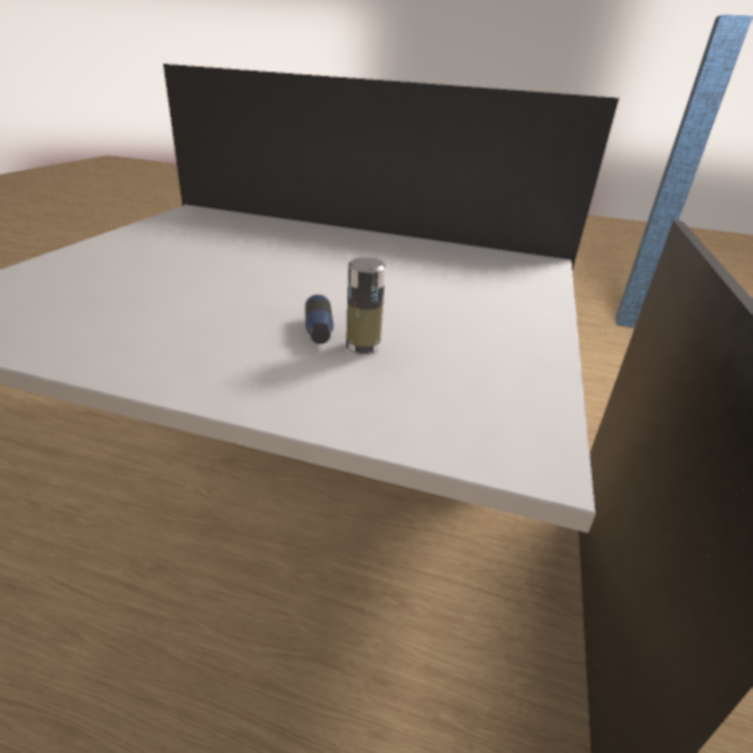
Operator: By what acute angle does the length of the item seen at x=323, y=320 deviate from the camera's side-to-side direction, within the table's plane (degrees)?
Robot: 82
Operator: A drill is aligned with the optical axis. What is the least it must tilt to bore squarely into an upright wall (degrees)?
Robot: 31
